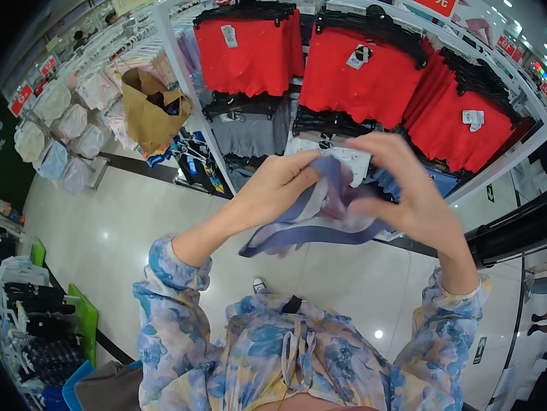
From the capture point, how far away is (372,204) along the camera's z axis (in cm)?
20.2

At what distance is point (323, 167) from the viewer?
0.715 feet

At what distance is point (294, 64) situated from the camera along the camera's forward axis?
0.578 meters

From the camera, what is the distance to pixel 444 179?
633 millimetres

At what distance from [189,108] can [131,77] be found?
0.272 m

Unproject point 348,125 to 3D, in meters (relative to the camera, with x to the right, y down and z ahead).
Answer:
(0.270, -0.300, 0.703)

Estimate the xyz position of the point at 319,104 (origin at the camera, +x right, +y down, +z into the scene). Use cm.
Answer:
(13.8, -31.6, 58.8)

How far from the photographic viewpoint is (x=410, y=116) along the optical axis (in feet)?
1.760

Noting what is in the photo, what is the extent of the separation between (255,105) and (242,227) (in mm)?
619

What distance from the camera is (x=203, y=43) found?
501 mm

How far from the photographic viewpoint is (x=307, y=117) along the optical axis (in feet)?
2.305

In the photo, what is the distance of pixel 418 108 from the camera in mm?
477

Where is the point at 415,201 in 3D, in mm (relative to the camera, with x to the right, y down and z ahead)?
(133, -6, 166)

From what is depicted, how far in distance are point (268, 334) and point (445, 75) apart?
2.317 feet

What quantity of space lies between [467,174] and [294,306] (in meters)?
0.819

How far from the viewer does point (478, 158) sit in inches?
17.27

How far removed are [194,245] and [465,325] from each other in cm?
41.6
